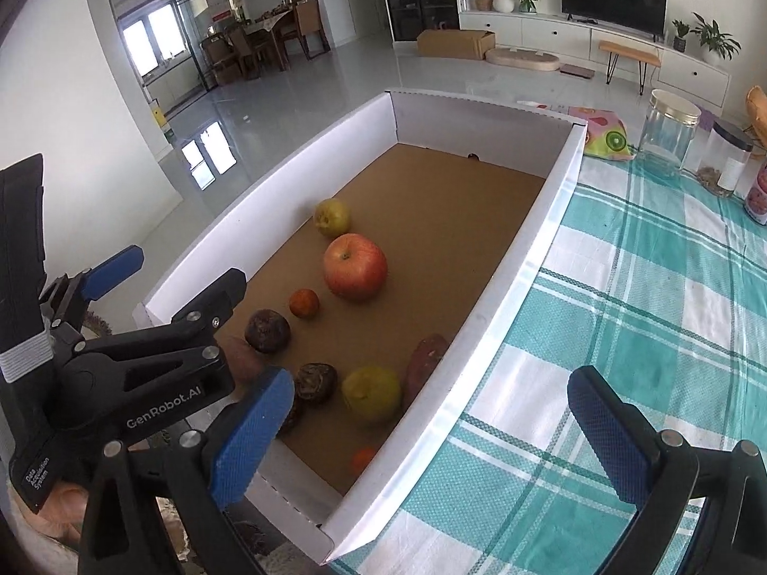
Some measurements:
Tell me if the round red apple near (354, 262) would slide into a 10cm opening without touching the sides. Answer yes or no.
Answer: Yes.
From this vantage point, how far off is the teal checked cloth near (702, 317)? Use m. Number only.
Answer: 0.270
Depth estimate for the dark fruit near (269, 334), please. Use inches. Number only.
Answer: 11.6
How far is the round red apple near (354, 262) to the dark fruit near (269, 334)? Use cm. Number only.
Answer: 11.5
